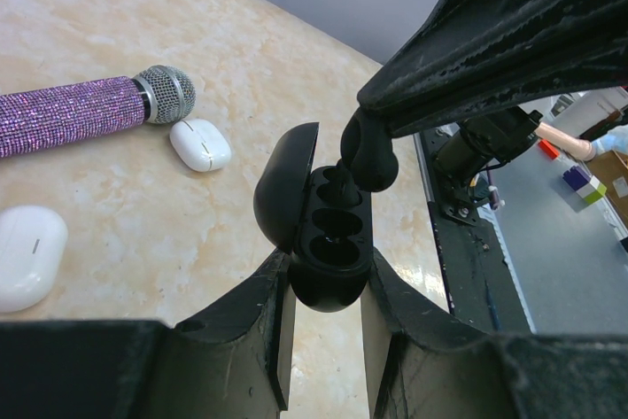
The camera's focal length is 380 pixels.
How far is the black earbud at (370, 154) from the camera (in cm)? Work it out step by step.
Actual span ~ 2.1 cm
Edge pixels: (351, 119), (388, 187)
Span in pixels = sqrt((388 - 351)**2 + (187 - 119)**2) = 77 px
Distance from the camera = focal length * actual span / span in pixels = 380 * 2.1 / 77 = 10.4 cm
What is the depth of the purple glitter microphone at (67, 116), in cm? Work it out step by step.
Actual span ~ 4.0 cm
Edge pixels: (62, 86), (72, 142)
Span in pixels = sqrt((72 - 62)**2 + (142 - 86)**2) = 57 px
Distance from the camera = focal length * actual span / span in pixels = 380 * 4.0 / 57 = 26.7 cm
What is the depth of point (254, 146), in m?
0.40
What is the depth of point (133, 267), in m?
0.26
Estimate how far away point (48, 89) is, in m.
0.27
